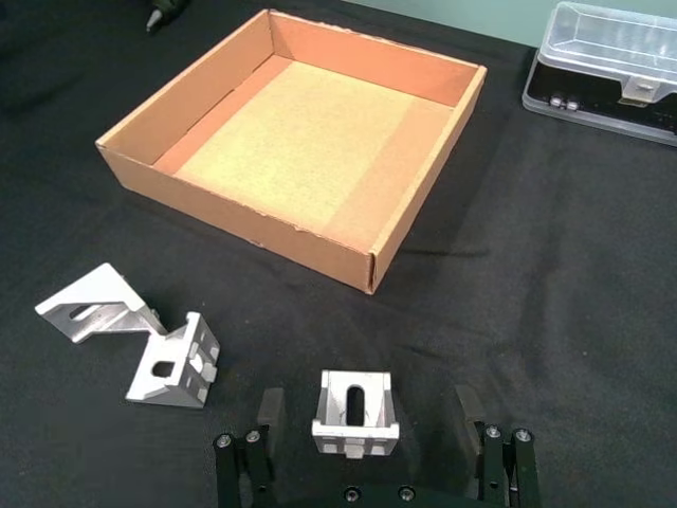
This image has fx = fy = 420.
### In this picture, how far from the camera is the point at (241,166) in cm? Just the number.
31

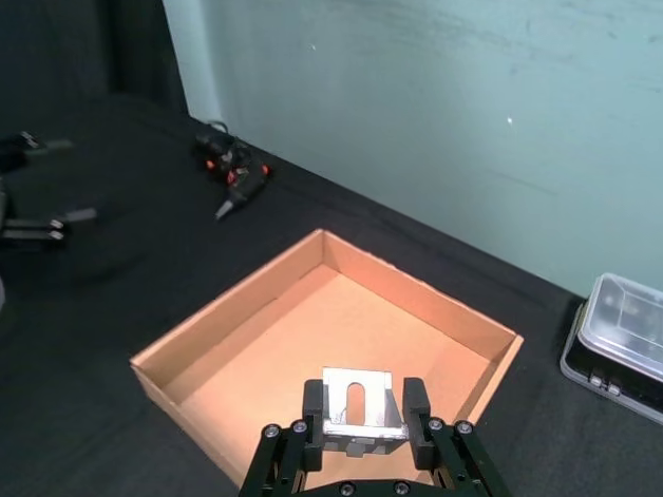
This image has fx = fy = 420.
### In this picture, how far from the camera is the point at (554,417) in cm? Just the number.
31

